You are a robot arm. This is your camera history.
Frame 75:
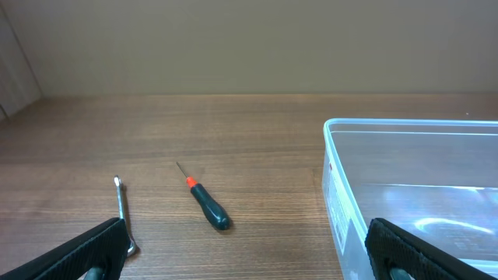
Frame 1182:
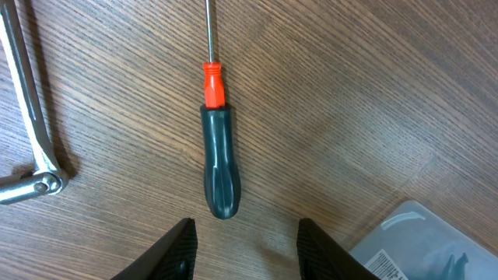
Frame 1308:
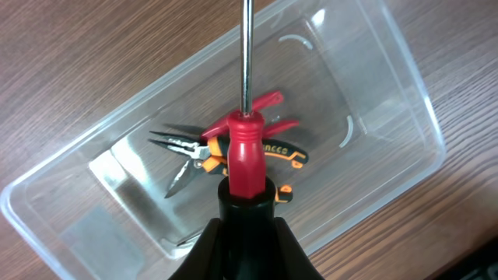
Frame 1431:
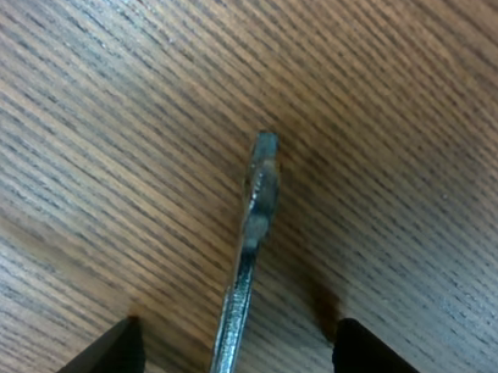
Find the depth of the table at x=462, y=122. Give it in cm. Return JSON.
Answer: {"result_cm": 9.1}
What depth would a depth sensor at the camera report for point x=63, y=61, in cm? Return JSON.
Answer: {"result_cm": 8.2}
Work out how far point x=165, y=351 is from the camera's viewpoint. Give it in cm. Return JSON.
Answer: {"result_cm": 10.1}
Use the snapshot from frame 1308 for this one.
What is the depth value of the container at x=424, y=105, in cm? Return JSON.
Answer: {"result_cm": 19.5}
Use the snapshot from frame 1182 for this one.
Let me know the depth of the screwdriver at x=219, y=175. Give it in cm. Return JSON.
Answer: {"result_cm": 15.1}
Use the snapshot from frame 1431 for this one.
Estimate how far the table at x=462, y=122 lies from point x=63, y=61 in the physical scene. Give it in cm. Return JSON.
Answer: {"result_cm": 8.8}
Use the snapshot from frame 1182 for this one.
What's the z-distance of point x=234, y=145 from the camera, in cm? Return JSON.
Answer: {"result_cm": 16.5}
